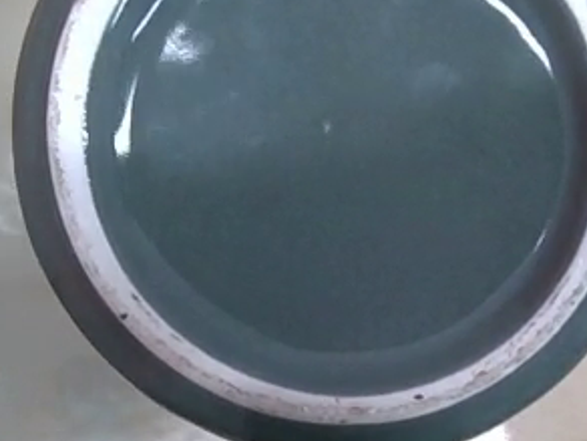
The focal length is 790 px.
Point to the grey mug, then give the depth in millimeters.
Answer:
(330,121), 94 millimeters

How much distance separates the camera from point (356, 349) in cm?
9.4

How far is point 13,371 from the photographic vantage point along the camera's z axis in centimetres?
22.8

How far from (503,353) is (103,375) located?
6.53 inches

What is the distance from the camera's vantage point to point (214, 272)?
96 mm

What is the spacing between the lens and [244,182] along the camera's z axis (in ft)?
0.31

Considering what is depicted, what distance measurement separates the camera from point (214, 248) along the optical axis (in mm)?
96

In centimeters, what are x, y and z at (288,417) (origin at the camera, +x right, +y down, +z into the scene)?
(-0.1, 2.4, 9.3)

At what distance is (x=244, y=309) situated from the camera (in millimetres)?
96

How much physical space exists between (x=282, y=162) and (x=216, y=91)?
11 millimetres

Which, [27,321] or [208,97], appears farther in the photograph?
[27,321]

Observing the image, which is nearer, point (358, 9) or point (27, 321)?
point (358, 9)

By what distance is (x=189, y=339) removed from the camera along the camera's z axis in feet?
0.31

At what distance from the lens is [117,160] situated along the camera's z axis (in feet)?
0.32

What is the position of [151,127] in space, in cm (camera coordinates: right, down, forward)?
(-1.6, -1.0, 9.7)
